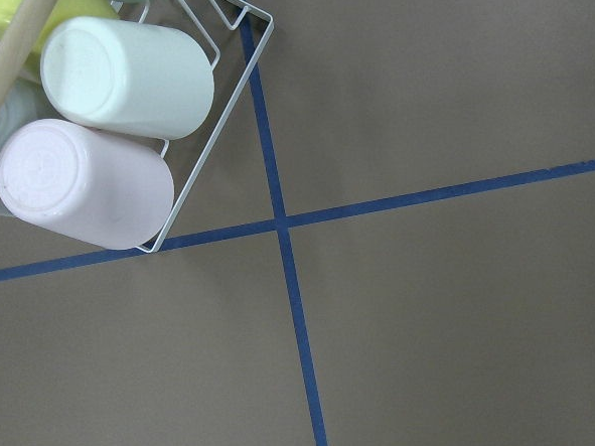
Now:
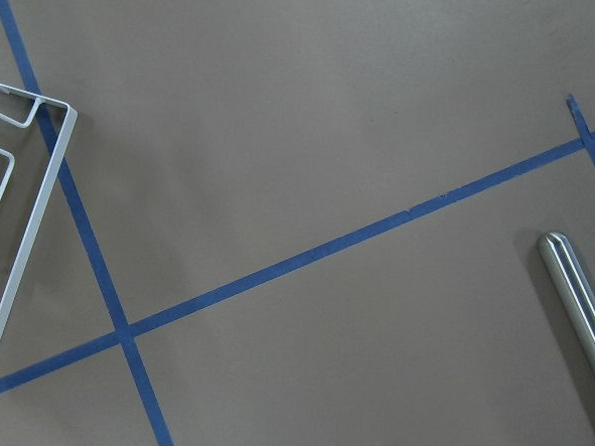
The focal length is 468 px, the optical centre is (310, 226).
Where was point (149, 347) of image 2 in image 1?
[299, 239]
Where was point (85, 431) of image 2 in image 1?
[236, 295]
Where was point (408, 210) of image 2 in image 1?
[547, 170]
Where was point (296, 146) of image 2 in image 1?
[459, 91]
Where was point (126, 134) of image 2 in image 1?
[312, 52]
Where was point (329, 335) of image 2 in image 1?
[453, 263]
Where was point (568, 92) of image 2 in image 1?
out of view
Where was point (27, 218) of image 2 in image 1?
[218, 109]
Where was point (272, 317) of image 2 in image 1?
[407, 237]
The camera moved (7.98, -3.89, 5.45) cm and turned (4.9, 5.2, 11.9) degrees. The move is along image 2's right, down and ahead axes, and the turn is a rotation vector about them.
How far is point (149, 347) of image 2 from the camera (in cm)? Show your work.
In image 1: (299, 239)
Lens distortion: small
Without the rotation = (299, 239) rotated by (-4.9, -5.2, -11.9) degrees = (264, 286)
Disparity in x = 264 - 149 = 115 px
Pixels from centre = 264 - 310 = -46 px
Depth = (focal length * move right - pixels from centre * move ahead) / disparity = (468 * 7.98 - (-46) * 5.45) / 115 = (3734.64 - (-250.7)) / 115 = 3985.34 / 115 = 34.7 cm
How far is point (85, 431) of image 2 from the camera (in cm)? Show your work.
In image 1: (236, 295)
Lens distortion: small
Without the rotation = (236, 295) rotated by (-4.9, -5.2, -11.9) degrees = (211, 357)
Disparity in x = 211 - 85 = 126 px
Pixels from centre = 211 - 310 = -99 px
Depth = (focal length * move right - pixels from centre * move ahead) / disparity = (468 * 7.98 - (-99) * 5.45) / 126 = (3734.64 - (-539.55)) / 126 = 4274.19 / 126 = 33.9 cm
